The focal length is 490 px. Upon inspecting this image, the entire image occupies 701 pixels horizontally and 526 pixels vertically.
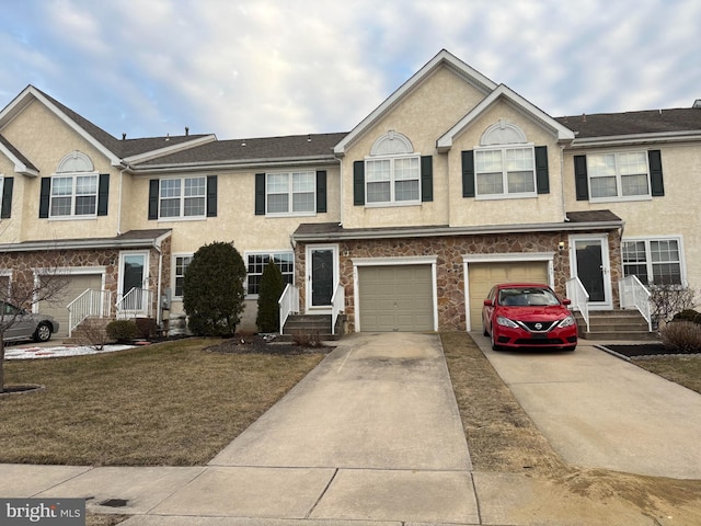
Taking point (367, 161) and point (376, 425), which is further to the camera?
point (367, 161)

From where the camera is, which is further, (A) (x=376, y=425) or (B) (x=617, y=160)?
(B) (x=617, y=160)

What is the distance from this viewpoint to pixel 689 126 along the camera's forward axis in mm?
16062

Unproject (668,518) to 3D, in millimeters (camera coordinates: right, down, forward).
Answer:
(2331, 1873, 3562)

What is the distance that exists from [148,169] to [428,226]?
10.6m

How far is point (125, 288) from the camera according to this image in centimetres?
1708

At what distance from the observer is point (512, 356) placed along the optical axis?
10555mm

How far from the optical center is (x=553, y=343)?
10586 mm

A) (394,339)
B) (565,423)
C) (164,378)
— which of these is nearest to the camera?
(565,423)

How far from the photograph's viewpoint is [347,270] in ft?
52.7

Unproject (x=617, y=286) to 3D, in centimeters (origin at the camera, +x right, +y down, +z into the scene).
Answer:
(811, 72, 1478)

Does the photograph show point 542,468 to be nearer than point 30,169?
Yes

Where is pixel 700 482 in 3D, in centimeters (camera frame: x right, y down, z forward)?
(312, 196, 434)

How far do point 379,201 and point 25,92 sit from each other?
46.5 feet

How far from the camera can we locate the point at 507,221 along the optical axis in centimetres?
1537

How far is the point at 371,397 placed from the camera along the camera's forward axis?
7680mm

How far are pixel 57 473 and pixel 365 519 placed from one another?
11.0 feet

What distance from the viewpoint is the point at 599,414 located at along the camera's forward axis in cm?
648

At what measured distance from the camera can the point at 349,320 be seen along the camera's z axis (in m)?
15.9

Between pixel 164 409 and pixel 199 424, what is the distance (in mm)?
1052

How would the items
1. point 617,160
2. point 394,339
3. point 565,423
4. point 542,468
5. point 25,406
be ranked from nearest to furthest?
point 542,468 → point 565,423 → point 25,406 → point 394,339 → point 617,160

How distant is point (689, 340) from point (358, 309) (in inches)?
353

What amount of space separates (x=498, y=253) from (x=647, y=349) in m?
5.40
